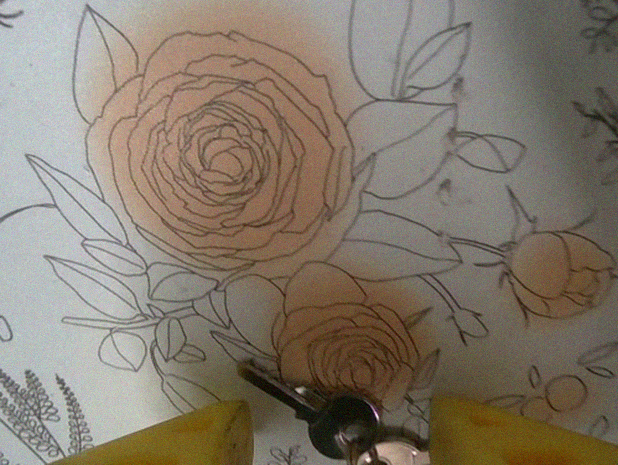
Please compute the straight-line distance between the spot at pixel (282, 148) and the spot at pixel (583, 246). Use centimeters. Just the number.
5.1
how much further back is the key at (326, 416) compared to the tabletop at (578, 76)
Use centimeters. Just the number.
2.6
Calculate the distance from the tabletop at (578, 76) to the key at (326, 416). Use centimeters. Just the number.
7.2
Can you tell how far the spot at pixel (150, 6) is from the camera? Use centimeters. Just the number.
6.7
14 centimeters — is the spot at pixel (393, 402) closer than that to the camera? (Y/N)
Y.
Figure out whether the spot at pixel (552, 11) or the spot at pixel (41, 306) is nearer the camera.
spot at pixel (552, 11)
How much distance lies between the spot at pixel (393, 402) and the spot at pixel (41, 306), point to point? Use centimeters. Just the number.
6.7
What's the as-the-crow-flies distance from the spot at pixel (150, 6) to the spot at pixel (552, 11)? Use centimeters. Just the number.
5.5
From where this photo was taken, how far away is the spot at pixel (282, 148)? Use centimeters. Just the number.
7.4
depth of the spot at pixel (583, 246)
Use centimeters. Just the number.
7.7
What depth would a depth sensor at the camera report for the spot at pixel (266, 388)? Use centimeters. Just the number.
9.2
